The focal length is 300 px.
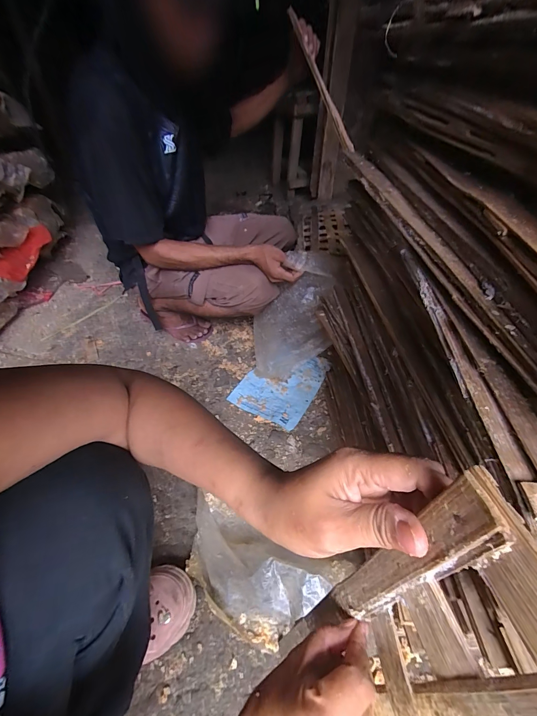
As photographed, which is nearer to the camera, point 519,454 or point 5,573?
point 519,454

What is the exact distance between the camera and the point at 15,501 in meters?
0.215

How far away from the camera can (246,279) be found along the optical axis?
0.751 metres

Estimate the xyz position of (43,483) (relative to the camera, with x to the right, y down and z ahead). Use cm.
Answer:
(-16.9, 9.4, 22.8)

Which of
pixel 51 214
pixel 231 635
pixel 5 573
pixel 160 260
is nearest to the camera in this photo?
pixel 5 573

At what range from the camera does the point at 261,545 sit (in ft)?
1.886

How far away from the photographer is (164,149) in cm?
72.0

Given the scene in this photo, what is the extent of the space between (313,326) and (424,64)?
1.817 feet

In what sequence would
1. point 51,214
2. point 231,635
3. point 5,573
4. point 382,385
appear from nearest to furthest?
1. point 5,573
2. point 382,385
3. point 231,635
4. point 51,214

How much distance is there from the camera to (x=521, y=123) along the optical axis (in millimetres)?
177

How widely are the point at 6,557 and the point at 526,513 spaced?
0.307 metres

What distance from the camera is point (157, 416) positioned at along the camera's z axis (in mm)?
282

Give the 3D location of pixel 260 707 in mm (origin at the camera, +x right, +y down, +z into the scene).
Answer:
(-6, 247, 214)

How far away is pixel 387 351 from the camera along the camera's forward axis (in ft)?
1.312

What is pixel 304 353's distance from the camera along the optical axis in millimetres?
862

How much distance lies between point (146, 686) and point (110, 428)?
47.0 centimetres

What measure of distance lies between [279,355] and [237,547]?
48.6cm

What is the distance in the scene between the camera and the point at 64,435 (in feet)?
0.777

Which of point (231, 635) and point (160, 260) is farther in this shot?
point (160, 260)

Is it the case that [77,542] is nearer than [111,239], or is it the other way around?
[77,542]

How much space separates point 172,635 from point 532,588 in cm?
55.1

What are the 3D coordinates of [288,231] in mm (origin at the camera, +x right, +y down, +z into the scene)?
(66, -424, 1020)

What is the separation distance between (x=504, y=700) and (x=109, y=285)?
5.129 ft
